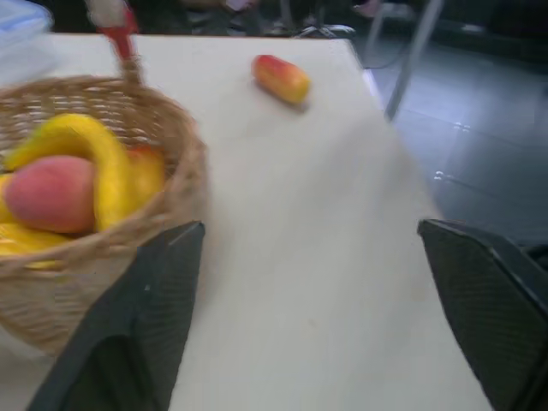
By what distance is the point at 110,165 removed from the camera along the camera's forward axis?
0.245m

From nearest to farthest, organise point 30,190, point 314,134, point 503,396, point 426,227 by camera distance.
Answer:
point 503,396, point 426,227, point 30,190, point 314,134

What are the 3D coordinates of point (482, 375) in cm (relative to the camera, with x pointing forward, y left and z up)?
(7.3, -4.6, -3.7)

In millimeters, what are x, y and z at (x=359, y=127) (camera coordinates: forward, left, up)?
(457, -116, 109)

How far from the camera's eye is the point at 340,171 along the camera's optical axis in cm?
38.9

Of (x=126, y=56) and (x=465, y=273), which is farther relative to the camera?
(x=126, y=56)

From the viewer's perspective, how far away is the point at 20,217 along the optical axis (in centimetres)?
23.9

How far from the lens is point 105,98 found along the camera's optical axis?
0.975ft

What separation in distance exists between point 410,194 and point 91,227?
1.016ft

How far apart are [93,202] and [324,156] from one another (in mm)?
260

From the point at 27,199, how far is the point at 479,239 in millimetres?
273

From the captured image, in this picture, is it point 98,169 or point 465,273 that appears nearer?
point 465,273

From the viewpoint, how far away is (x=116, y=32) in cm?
25.0

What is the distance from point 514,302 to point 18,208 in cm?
28.7

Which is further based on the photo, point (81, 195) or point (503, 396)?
point (81, 195)

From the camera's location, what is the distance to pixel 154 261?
73 millimetres

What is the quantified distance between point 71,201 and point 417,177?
0.346 m

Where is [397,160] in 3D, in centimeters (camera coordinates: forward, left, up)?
(40.9, -15.0, 5.7)

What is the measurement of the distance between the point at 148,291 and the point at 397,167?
381mm

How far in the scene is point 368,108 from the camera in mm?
492

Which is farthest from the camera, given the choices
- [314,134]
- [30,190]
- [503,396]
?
[314,134]

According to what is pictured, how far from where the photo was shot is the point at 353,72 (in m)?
0.570

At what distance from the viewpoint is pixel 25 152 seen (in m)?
0.272
